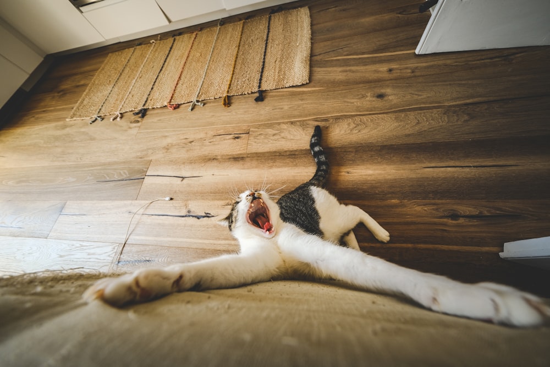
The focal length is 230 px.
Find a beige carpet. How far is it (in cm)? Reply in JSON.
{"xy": [203, 66], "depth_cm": 103.4}
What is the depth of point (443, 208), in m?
0.581
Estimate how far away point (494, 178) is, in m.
0.580
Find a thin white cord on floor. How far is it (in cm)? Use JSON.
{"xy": [131, 223], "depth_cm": 77.6}
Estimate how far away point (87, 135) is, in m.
1.051
